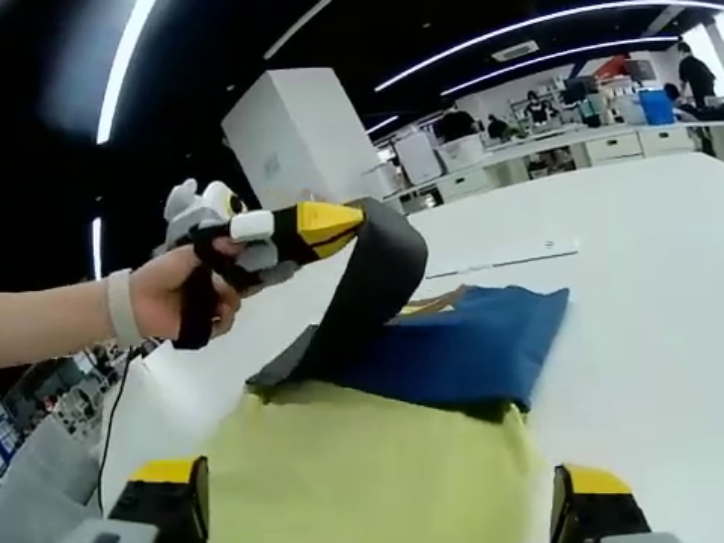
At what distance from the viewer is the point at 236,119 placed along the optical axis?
9.979ft

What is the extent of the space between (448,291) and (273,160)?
307.1cm

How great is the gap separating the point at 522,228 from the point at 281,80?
306.4 cm

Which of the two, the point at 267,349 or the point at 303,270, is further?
the point at 303,270

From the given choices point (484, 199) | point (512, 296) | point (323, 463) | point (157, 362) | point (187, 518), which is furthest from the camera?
point (157, 362)

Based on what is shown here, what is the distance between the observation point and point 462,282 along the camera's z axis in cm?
39.6

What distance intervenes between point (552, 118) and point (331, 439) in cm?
620.1

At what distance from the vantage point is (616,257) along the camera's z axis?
26.7cm

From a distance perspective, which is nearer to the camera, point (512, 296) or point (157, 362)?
point (512, 296)

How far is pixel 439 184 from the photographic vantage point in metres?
2.31

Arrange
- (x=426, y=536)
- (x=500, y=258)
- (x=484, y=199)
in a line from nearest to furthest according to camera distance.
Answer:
(x=426, y=536) < (x=500, y=258) < (x=484, y=199)

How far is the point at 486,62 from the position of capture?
4992 mm

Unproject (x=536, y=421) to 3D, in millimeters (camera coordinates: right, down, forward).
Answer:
(105, 87, 154)

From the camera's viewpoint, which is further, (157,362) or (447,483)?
(157,362)

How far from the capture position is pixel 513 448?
143 millimetres

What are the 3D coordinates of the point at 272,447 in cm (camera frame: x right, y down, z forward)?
(-8.3, 15.5, 24.8)

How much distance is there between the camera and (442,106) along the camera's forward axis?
5754mm

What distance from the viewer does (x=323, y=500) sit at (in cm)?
16.8

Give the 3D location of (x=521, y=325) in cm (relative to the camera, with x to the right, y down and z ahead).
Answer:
(13.4, 4.2, 24.2)

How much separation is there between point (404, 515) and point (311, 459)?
0.10 meters

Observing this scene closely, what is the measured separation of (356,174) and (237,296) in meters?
3.06

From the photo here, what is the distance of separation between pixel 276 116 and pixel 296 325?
9.329ft

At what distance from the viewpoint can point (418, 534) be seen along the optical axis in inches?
4.71
